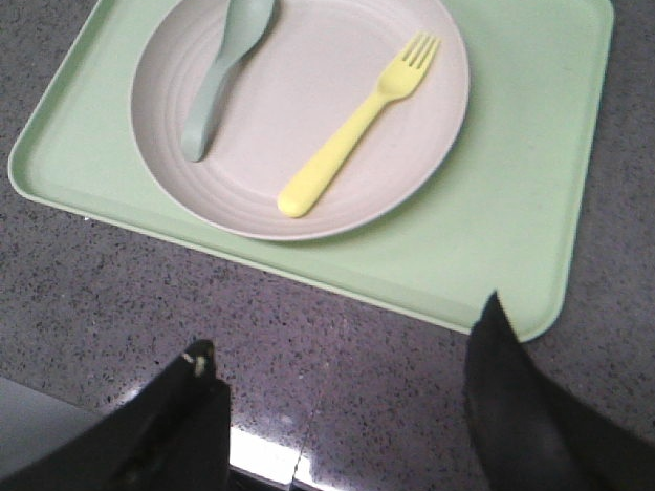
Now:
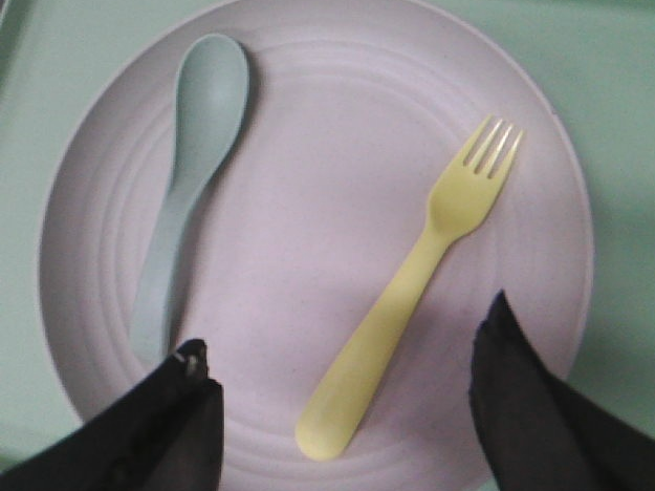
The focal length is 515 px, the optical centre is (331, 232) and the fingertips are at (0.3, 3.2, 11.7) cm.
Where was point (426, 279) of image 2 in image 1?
[369, 121]
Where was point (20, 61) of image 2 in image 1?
out of view
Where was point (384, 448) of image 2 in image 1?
[330, 215]
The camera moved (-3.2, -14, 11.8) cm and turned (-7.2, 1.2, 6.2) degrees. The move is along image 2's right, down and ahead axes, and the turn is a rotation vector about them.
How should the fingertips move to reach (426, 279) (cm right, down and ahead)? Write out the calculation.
Match in image 1: (369, 121)
Lens distortion: small
Without the rotation = (369, 121) rotated by (7.2, -1.2, -6.2) degrees = (343, 48)
Shift in y = 48 − 279 = -231 px
Pixels from centre = 48 − 232 = -184 px
Depth = (focal length × move down − pixels from centre × move ahead) ÷ shift = (515 × (-14) − (-184) × 11.8) ÷ (-231) = (-7210 − (-2171.2)) ÷ (-231) = -5038.8 ÷ (-231) = 21.8 cm
Right of the camera = (x − centre x) × depth ÷ focal length = (426 − 331) × 21.8 ÷ 515 = 4.0 cm
Down from the camera = (y − centre y) × depth ÷ focal length = (279 − 232) × 21.8 ÷ 515 = 2.0 cm
From the fingertips = (right, down, depth) − fingertips = (4.0, 2.0, 21.8) − (0.3, 3.2, 11.7) = (3.7, -1.2, 10.1) cm
Would the fingertips close on that exact spot? no
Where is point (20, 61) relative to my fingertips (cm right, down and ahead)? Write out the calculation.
Match in image 1: out of view, so can't triangulate
Depth by eye ≈ 27.7 cm
Right of the camera ≈ -16.6 cm
Down from the camera ≈ -9.1 cm
From the fingertips = (right, down, depth) − fingertips = (-16.6, -9.1, 27.7) − (0.3, 3.2, 11.7) = (-16.9, -12.3, 16.0) cm
Would the fingertips close on that exact spot? no
